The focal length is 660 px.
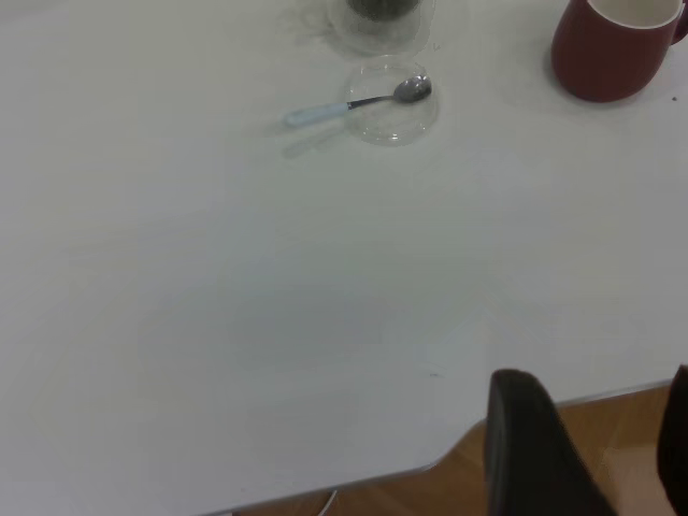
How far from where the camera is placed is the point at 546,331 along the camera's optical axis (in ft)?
1.594

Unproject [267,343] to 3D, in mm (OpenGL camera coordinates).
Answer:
(-62, -57, -482)

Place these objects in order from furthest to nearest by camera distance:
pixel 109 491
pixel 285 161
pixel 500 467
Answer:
pixel 285 161, pixel 109 491, pixel 500 467

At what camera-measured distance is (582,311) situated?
0.493m

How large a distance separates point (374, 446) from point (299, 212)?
194 millimetres

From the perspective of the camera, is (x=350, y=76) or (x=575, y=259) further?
(x=350, y=76)

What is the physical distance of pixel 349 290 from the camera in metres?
0.500

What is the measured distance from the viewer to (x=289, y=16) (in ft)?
2.031

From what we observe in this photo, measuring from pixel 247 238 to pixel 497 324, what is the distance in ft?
0.666

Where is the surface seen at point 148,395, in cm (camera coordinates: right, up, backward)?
(-14.2, -9.1, -46.5)

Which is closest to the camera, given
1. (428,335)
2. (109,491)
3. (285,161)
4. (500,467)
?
(500,467)

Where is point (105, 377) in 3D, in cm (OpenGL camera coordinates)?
(-17.4, -8.0, -47.1)

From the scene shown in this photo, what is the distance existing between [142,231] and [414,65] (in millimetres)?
278

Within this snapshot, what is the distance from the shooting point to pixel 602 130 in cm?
56.2

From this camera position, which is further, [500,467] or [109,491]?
[109,491]

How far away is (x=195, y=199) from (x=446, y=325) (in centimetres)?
22.5

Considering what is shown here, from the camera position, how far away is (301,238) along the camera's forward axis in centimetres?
52.0

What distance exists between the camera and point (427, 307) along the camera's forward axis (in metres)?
0.494

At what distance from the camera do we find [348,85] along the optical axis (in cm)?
58.4

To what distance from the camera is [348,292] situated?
49.9 cm

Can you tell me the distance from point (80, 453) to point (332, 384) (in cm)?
17.6

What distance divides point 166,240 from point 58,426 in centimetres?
15.5

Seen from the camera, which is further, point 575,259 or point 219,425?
point 575,259
